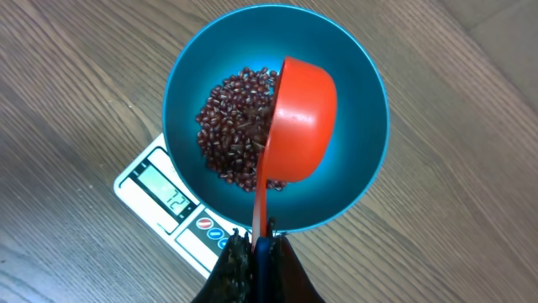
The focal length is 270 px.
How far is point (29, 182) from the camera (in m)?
0.256
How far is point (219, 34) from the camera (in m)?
0.206
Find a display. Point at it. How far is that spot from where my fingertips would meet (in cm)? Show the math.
Where the fingertips would meet: pixel (266, 250), depth ≈ 9.5 cm
Display: pixel (152, 178), depth ≈ 25.7 cm
Forward = object depth - fingertip depth = 25.7 - 9.5 = 16.2 cm
Right of the fingertips ≈ -10.8 cm
Down from the fingertips ≈ -0.9 cm
Total distance = sqrt(forward^2 + right^2 + down^2) = sqrt(16.2^2 + (-10.8)^2 + (-0.9)^2) = 19.5 cm
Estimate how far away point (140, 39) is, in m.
0.285
